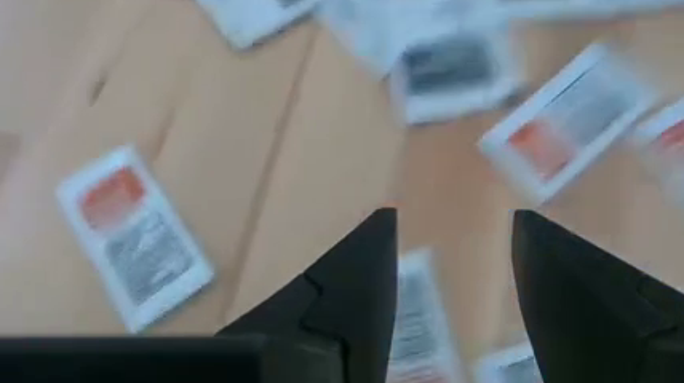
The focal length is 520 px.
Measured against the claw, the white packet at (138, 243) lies left.
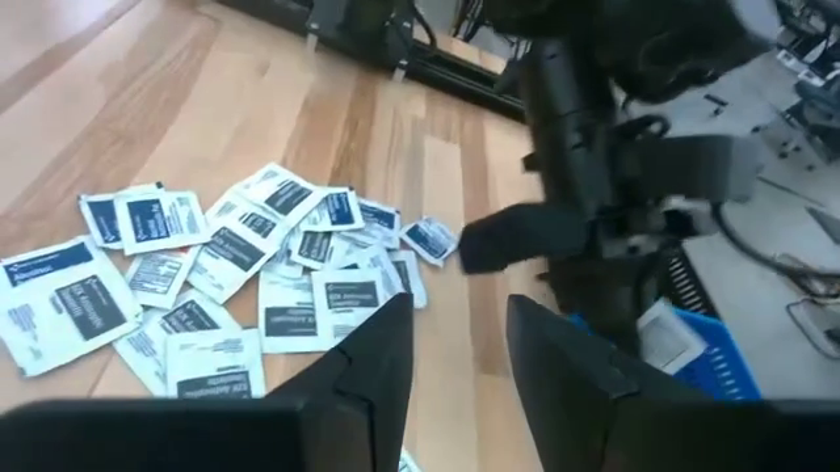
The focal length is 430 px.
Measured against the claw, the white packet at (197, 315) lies left.
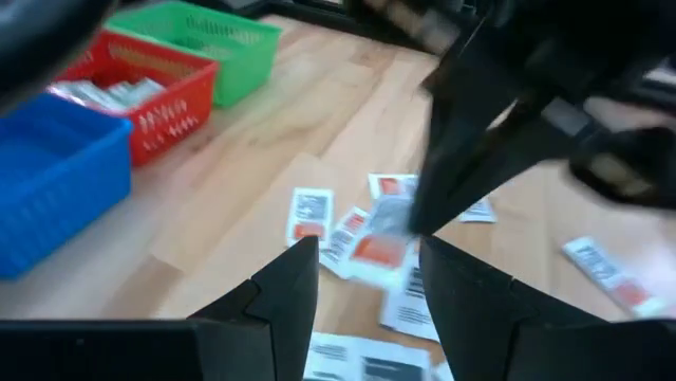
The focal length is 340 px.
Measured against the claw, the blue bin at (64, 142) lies left.
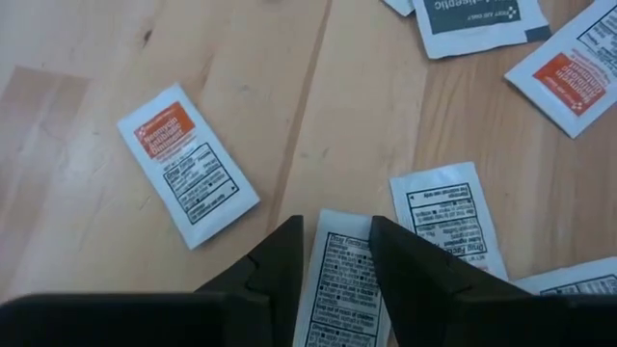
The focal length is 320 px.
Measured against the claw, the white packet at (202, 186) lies left.
